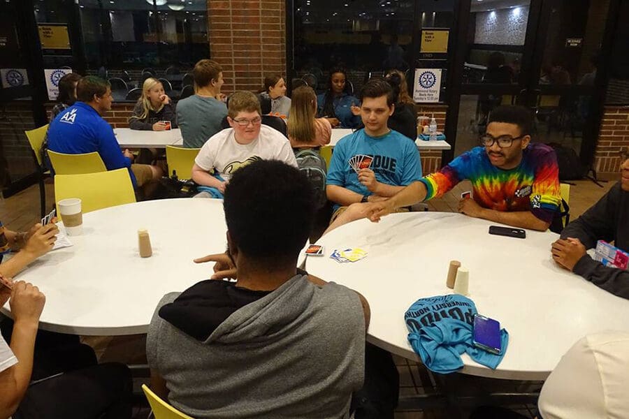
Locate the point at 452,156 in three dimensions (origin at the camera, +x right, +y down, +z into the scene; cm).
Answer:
(178, -69, 595)

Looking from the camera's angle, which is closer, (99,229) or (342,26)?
(99,229)

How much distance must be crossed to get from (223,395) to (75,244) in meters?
1.31

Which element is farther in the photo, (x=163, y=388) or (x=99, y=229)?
(x=99, y=229)

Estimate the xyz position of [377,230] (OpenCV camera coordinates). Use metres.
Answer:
(0.30, 0.10, 2.18)

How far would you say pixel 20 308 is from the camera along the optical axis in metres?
1.37

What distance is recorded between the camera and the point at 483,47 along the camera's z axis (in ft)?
18.1

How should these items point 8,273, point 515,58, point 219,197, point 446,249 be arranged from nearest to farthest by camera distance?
point 8,273
point 446,249
point 219,197
point 515,58

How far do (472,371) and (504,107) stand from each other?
144 centimetres

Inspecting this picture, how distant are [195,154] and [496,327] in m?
2.63

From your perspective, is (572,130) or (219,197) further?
(572,130)

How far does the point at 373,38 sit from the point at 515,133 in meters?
3.90

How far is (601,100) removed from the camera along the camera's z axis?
18.6ft

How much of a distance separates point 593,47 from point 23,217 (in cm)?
656

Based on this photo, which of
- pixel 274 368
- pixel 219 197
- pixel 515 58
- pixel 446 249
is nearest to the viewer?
pixel 274 368

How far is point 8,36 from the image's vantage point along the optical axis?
5062 millimetres

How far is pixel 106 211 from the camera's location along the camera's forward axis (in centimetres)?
239

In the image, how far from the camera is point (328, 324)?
102 centimetres

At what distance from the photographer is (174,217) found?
2330 mm

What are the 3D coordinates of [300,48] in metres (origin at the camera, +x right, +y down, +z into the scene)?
(-0.17, -1.96, 5.63)

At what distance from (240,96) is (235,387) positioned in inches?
82.6

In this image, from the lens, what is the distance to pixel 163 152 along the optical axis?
5.09 metres

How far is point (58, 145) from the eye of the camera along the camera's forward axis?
332cm
